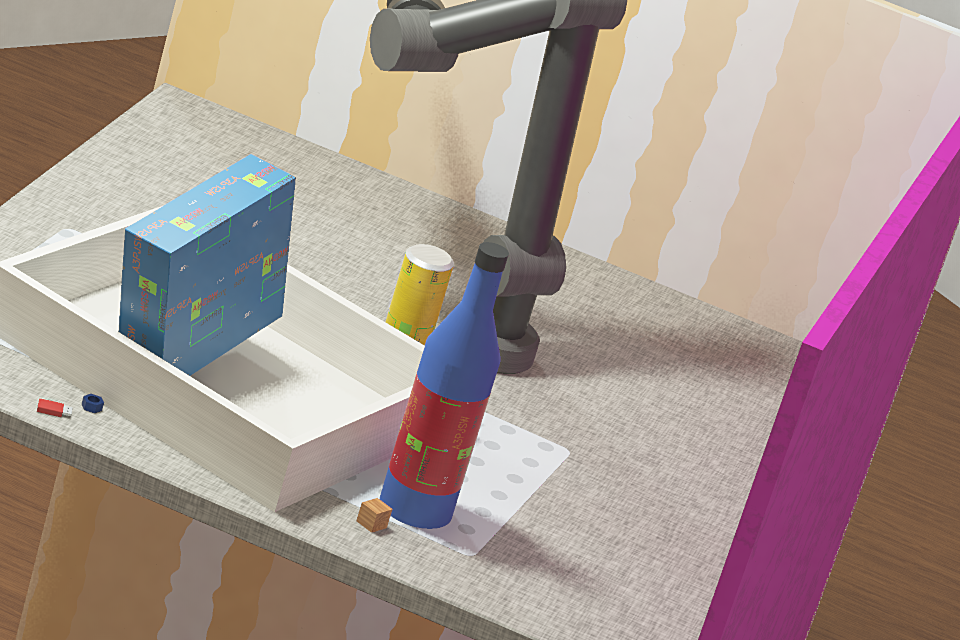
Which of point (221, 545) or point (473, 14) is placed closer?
point (473, 14)

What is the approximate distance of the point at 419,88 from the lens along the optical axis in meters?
4.40

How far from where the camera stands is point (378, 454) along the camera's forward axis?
3.83m

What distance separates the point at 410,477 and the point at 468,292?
0.668 ft

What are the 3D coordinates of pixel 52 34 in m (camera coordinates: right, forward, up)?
(-0.769, 6.753, 0.514)

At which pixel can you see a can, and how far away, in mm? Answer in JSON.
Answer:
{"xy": [420, 291], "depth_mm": 3977}

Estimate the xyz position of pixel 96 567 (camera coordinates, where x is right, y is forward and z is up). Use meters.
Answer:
(-0.490, 4.798, -0.316)

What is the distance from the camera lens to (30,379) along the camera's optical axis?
380.5 centimetres

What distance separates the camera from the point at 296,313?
13.136 feet

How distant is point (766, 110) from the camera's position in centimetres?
426.5

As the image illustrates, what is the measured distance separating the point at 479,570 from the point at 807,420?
0.39m

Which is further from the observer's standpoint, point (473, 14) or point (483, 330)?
point (473, 14)

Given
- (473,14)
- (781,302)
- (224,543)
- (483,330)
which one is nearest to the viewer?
(483,330)

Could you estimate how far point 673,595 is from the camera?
12.367 ft

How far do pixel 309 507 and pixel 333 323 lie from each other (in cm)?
30.8

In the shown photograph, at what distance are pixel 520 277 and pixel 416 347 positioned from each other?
17.2 cm

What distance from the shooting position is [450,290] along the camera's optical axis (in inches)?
166.50

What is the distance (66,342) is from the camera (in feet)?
12.50

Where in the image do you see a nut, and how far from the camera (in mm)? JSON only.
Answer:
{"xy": [92, 403], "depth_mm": 3775}
